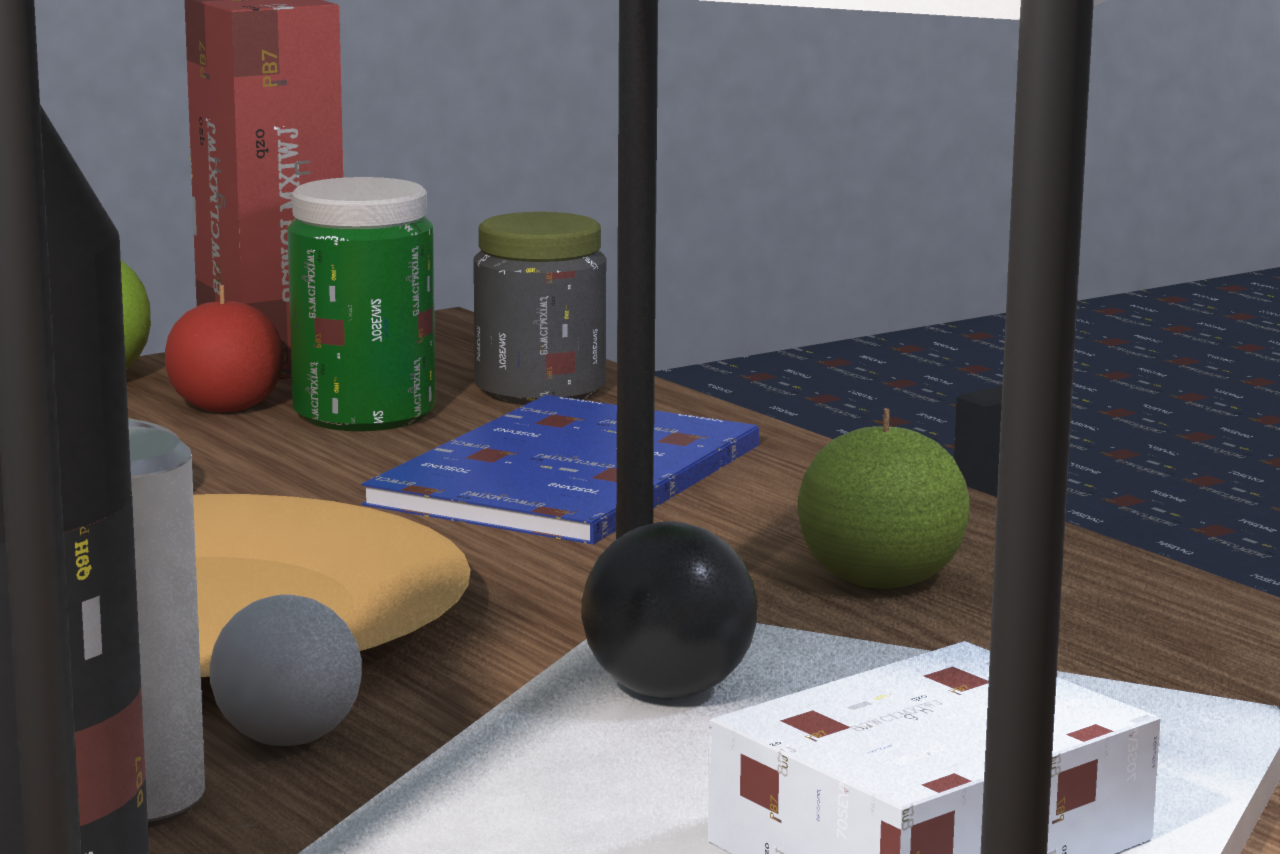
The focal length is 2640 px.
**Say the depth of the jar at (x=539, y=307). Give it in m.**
About 1.4m.

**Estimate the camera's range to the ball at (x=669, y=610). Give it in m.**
About 1.0m.

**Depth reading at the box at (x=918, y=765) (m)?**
About 0.8m.

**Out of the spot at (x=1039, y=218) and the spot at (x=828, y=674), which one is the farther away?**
The spot at (x=828, y=674).

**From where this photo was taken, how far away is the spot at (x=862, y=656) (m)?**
About 1.0m.

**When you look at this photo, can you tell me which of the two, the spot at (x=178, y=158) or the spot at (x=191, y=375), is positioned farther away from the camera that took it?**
The spot at (x=178, y=158).

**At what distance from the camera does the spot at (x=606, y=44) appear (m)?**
About 4.6m.

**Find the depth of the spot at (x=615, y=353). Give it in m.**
About 4.8m.

